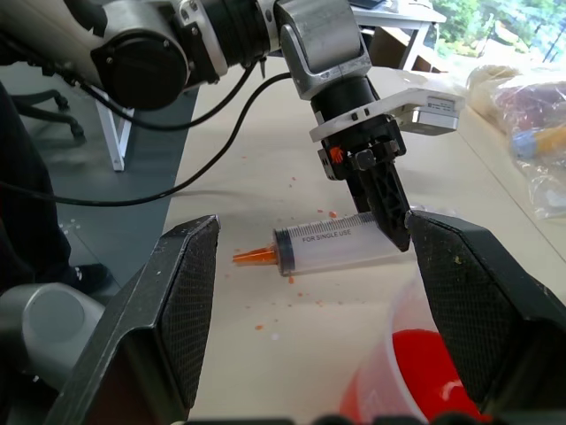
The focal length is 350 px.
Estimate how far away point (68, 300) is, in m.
0.358
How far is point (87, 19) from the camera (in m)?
0.219
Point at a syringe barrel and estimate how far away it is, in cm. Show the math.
Pixel: (352, 239)
Opposite edges: (277, 253), (382, 233)
Apparent size = √((382 − 277)² + (253 − 233)²) = 107 px
Real size ≈ 8.3 cm
Distance = focal length × real size ÷ apparent size = 350 × 8.3 ÷ 107 = 27.1 cm
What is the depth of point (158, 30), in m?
0.227
